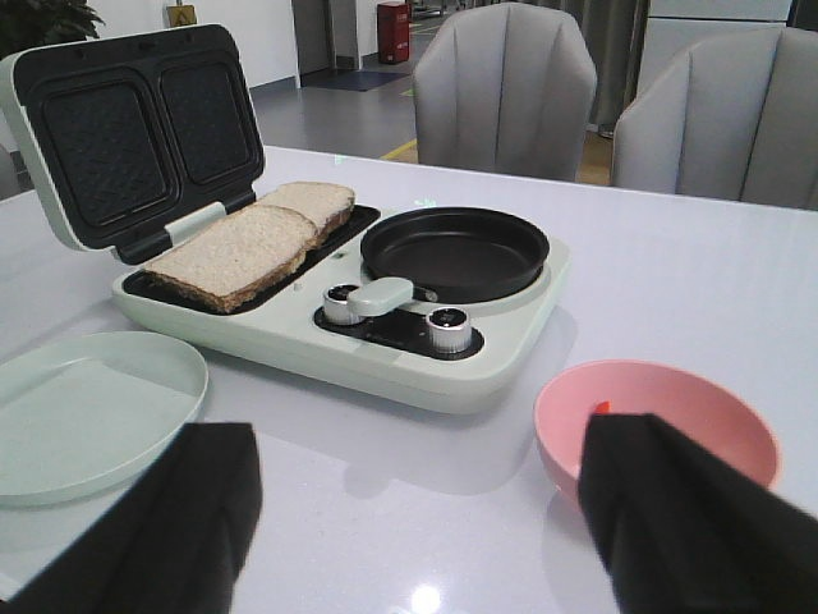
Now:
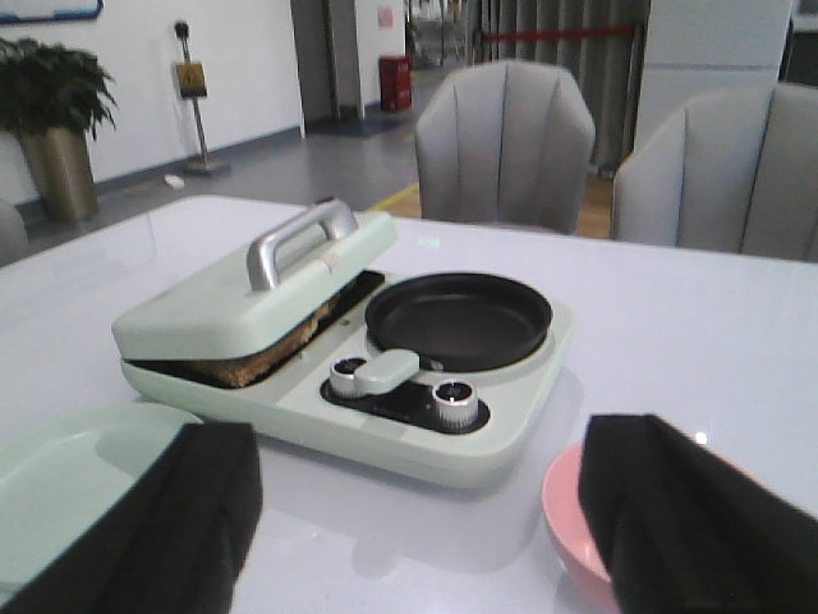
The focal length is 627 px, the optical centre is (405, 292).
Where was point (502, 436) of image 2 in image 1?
[496, 362]
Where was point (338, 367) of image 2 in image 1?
[331, 293]
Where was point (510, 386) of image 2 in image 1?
[504, 316]
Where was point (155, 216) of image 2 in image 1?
hidden
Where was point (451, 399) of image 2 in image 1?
[445, 325]
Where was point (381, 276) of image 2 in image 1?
[377, 212]
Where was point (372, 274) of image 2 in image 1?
[367, 210]
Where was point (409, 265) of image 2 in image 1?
[405, 204]
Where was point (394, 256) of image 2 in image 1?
[389, 196]
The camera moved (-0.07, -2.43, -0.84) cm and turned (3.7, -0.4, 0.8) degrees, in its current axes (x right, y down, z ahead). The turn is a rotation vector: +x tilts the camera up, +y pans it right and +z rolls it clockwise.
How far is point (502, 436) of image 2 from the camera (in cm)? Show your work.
Same point in image 1: (496, 362)
Lens distortion: small
Without the rotation = (496, 362) rotated by (-3.7, 0.4, -0.8) degrees = (503, 402)
Shift in y = 402 − 436 = -34 px
Pixels from centre = 402 − 292 = 110 px
Depth = (focal length × move down − pixels from centre × move ahead) ÷ shift = (627 × (-2.43) − 110 × (-0.84)) ÷ (-34) = (-1523.61 − (-92.4)) ÷ (-34) = -1431.21 ÷ (-34) = 42.1 cm
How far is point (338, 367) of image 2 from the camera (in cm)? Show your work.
Same point in image 1: (331, 293)
Lens distortion: small
Without the rotation = (331, 293) rotated by (-3.7, 0.4, -0.8) degrees = (336, 335)
Shift in y = 335 − 367 = -32 px
Pixels from centre = 335 − 292 = 43 px
Depth = (focal length × move down − pixels from centre × move ahead) ÷ shift = (627 × (-2.43) − 43 × (-0.84)) ÷ (-32) = (-1523.61 − (-36.12)) ÷ (-32) = -1487.49 ÷ (-32) = 46.5 cm
